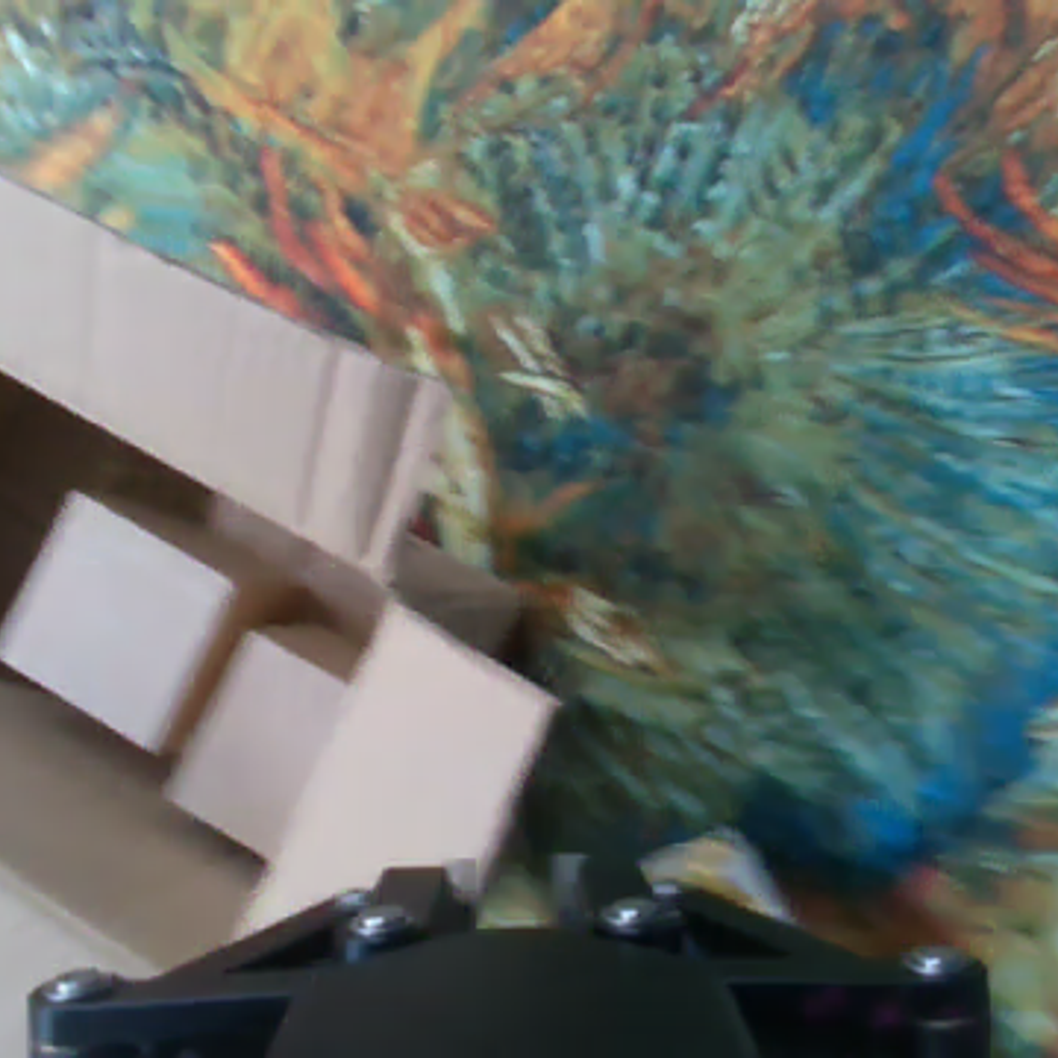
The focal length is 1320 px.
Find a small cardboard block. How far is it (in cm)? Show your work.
Position in the image: (142, 601)
Edge pixels: (43, 556), (224, 667)
Size in pixels = sqrt((224 - 43)^2 + (667 - 556)^2) = 212 px
Real size: about 6.6 cm
Depth = focal length * real size / size in pixels = 1320 * 6.6 / 212 = 41.1 cm
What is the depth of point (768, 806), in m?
0.43
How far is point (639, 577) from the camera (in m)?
0.44
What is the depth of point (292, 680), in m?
0.39
